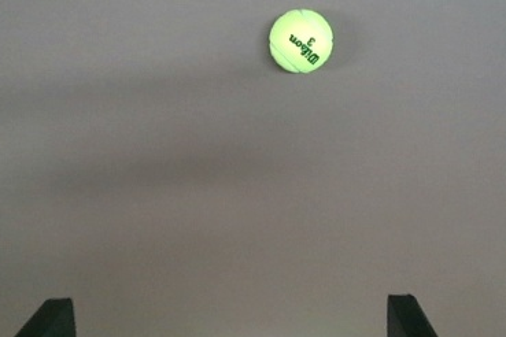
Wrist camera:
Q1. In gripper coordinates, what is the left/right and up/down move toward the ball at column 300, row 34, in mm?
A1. right: 50 millimeters, up: 94 millimeters

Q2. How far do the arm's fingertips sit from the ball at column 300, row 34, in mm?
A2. 414 millimeters

